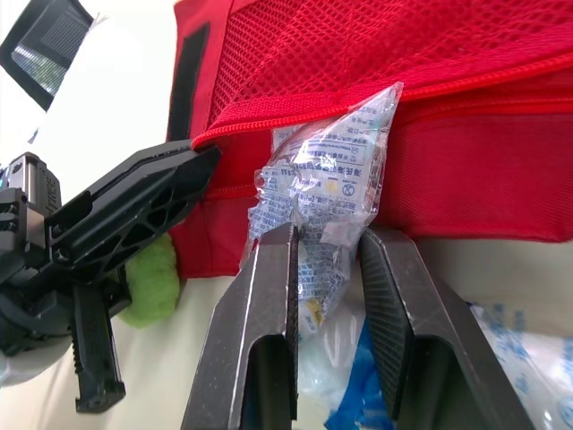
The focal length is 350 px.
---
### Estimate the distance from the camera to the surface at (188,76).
Looks like 19.5 cm.

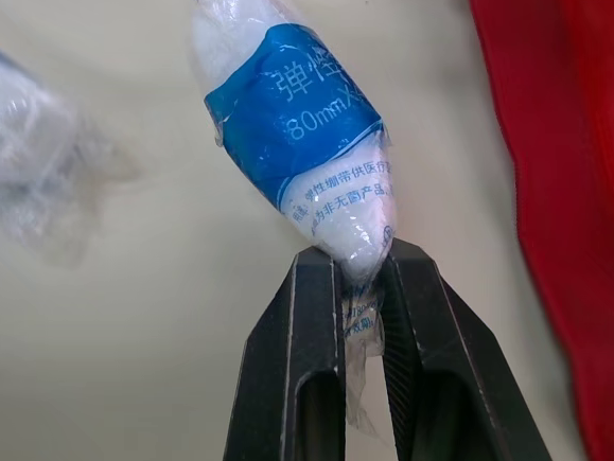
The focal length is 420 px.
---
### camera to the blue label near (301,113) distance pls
The camera is 8.9 cm from the blue label near (301,113).

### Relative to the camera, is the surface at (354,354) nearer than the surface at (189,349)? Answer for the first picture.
yes

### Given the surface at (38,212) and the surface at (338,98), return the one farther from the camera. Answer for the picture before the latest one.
I'd go with the surface at (38,212).

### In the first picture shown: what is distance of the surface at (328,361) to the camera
Maybe 9.6 cm.

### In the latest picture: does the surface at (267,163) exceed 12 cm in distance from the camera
no

